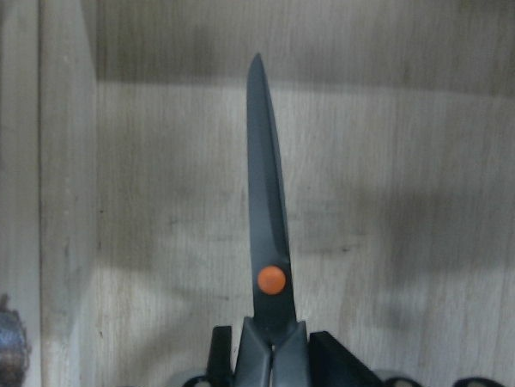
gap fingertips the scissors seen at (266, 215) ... 0.058m
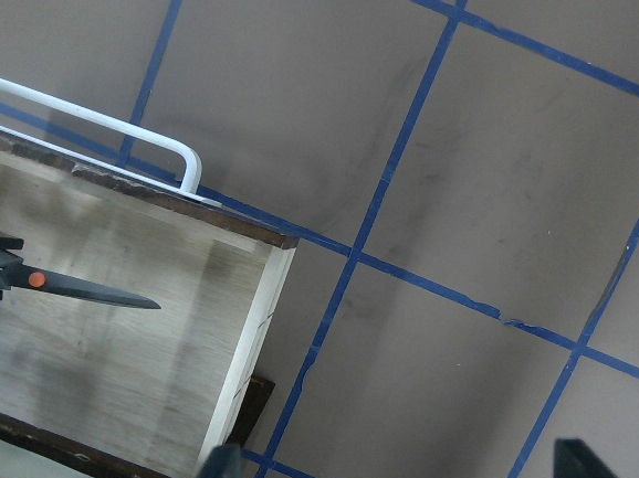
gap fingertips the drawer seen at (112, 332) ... 0.312m
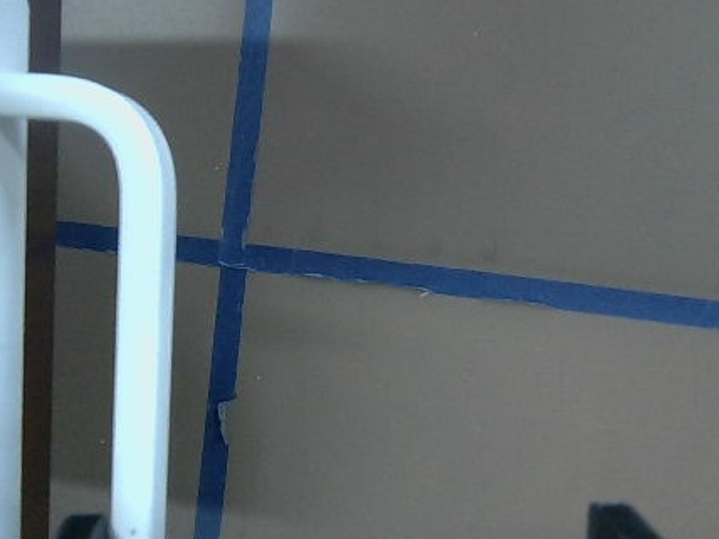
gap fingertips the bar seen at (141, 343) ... 0.061m
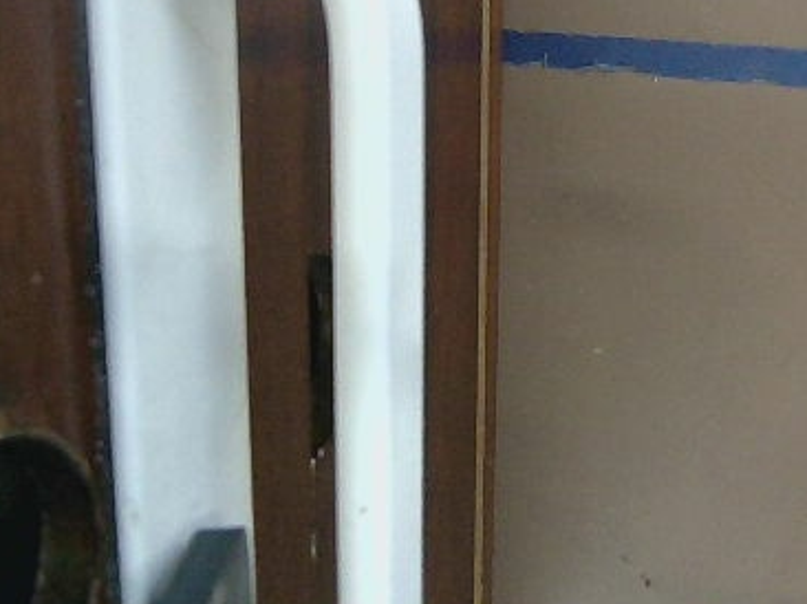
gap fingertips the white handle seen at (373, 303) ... 0.061m
